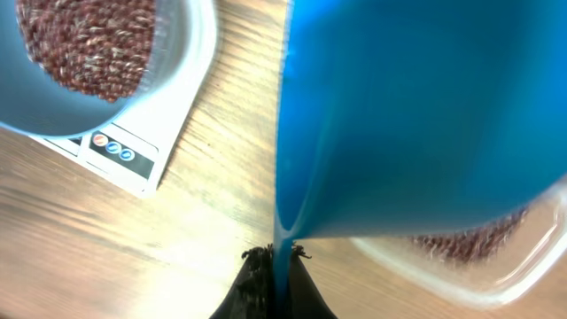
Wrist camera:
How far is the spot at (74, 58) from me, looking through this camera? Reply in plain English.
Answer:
Along the camera's viewing axis, the spot at (74, 58) is 225 mm out.
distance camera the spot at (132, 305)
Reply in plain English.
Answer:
Relative to the camera, the spot at (132, 305) sits at a depth of 344 mm.
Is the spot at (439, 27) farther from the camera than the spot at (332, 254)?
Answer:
no
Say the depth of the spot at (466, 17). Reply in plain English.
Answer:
The estimated depth of the spot at (466, 17) from the camera is 233 mm.
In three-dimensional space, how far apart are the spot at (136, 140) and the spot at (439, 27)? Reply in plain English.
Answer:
The spot at (136, 140) and the spot at (439, 27) are 282 mm apart.
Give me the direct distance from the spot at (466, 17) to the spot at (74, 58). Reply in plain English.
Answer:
The vector from the spot at (466, 17) to the spot at (74, 58) has a length of 317 mm.
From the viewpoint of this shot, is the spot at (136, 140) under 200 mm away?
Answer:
no
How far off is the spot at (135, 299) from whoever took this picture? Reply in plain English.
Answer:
Along the camera's viewing axis, the spot at (135, 299) is 342 mm out.
